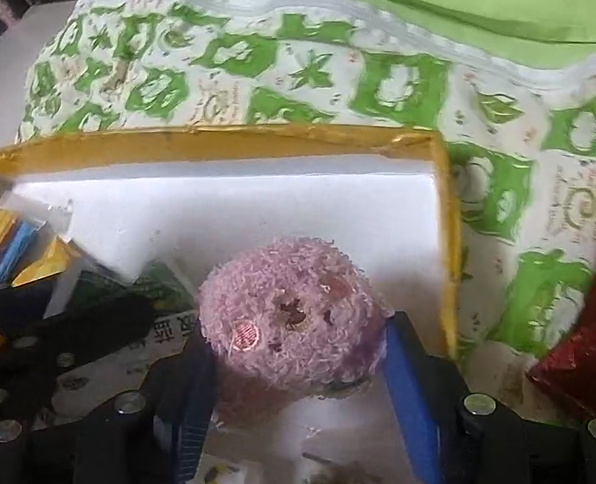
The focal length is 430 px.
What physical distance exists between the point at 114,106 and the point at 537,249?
0.259 meters

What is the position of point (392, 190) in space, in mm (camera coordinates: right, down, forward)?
(40, -21, 176)

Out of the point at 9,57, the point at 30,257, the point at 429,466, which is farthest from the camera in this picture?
the point at 9,57

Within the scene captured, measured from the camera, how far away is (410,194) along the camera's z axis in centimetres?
17.3

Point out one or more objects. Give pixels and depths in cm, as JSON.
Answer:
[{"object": "pink plush", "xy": [288, 327], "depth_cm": 10.3}]

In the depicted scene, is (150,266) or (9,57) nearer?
(150,266)

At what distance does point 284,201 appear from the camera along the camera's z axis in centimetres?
18.9

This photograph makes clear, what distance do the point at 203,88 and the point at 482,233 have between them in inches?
6.46

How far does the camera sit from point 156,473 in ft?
0.216

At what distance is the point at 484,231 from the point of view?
0.163 meters

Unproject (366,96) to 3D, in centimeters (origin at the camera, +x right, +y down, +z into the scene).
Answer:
(3.3, -6.9, 19.3)

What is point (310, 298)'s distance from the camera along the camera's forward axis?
107mm

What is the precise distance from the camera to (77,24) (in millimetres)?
290

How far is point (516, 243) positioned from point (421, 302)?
0.046 metres

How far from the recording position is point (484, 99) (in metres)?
0.174

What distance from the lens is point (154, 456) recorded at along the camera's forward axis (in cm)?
6.9

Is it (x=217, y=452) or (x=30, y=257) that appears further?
(x=30, y=257)

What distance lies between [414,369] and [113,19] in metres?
0.307
